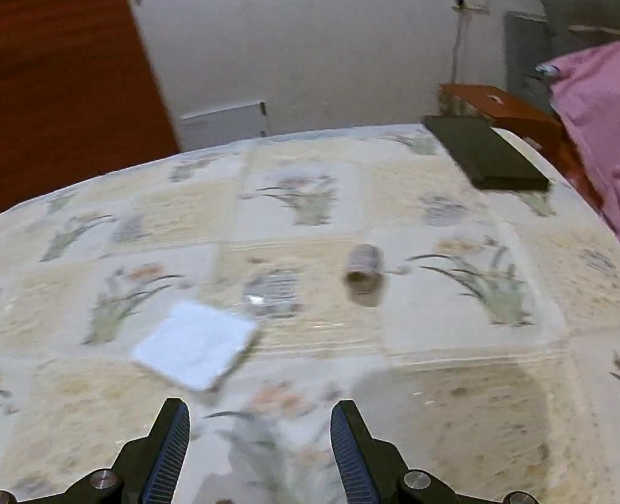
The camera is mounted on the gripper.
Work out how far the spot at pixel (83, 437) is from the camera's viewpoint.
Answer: around 14.7 cm
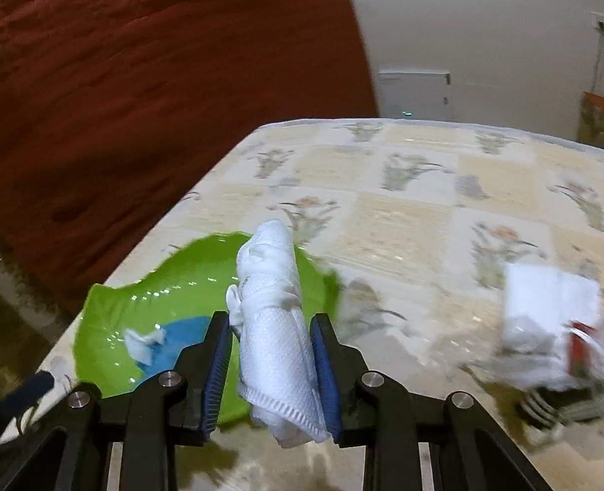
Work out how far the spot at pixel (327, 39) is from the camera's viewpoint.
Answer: around 106.9 cm
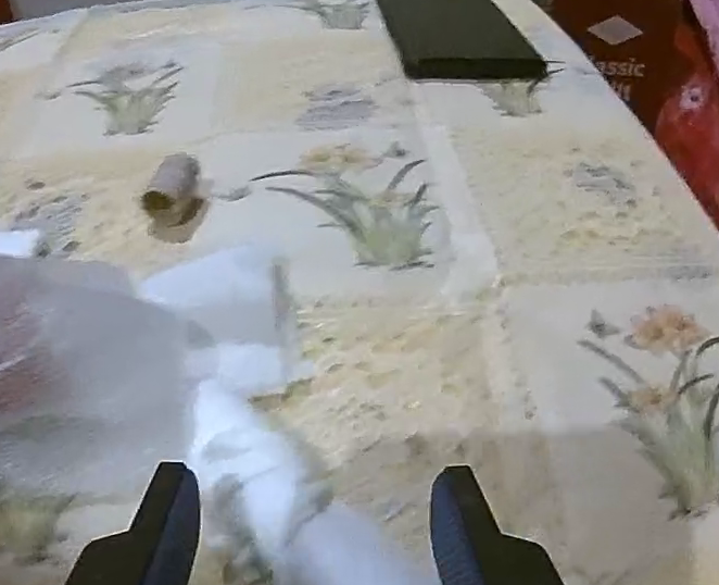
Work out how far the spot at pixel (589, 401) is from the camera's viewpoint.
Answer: around 19.0 cm
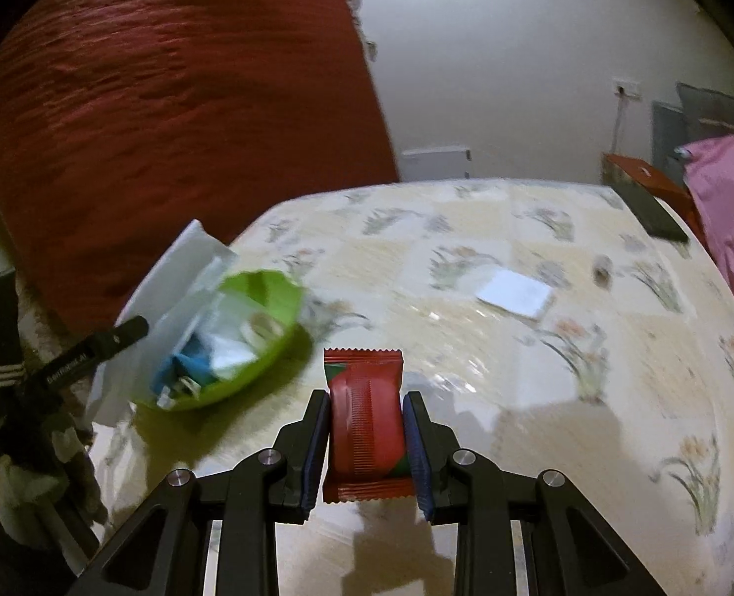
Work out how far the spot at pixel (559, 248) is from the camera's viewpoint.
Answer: around 28.0 cm
